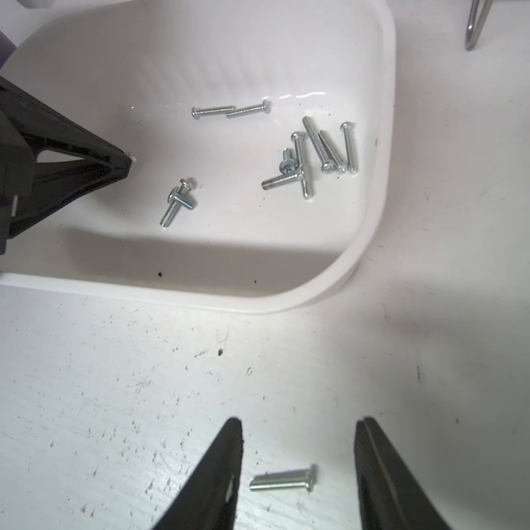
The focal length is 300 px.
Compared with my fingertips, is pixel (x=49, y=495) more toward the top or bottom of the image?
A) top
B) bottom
B
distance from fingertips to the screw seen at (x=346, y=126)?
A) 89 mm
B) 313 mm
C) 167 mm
C
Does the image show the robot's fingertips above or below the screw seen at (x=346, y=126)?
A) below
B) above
A
